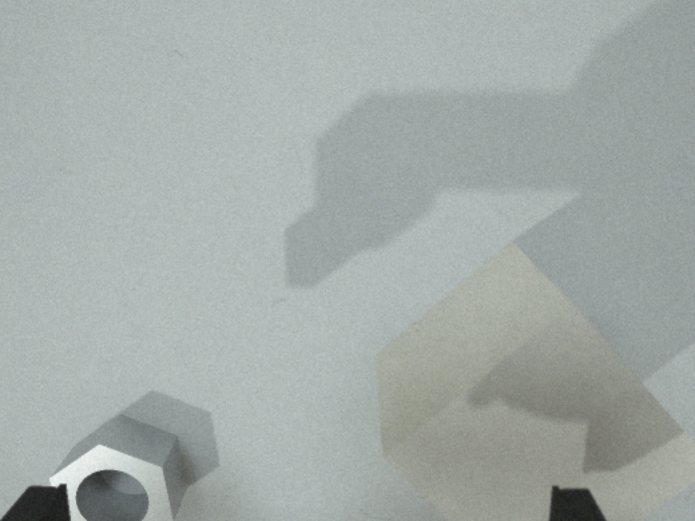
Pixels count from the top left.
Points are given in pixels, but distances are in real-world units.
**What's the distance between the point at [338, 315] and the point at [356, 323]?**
0.6 centimetres.

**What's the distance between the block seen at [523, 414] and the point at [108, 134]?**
12.8 centimetres.

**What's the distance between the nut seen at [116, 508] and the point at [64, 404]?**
3.6 centimetres.

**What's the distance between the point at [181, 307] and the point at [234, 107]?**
6.0 centimetres.

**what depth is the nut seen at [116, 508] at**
19.7 centimetres.

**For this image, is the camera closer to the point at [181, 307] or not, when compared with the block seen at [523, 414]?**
Nope.

